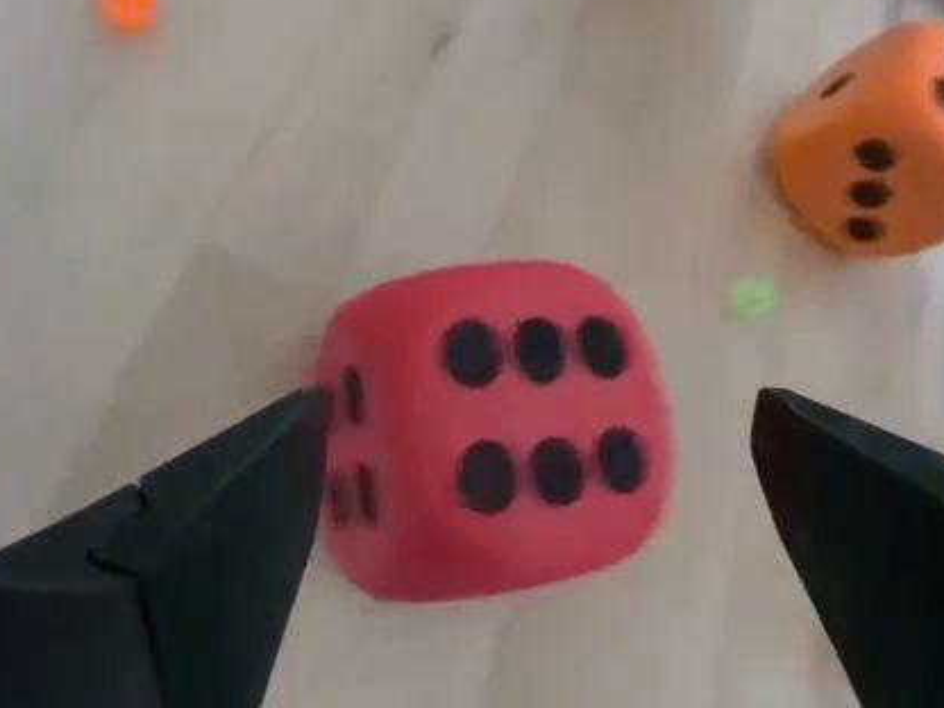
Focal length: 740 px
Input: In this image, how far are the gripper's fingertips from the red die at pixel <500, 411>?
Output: I'd put it at 6.2 cm.
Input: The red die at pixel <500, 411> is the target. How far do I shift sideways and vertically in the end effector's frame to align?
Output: It's 0.6 cm left and 2.9 cm down in the gripper's frame.
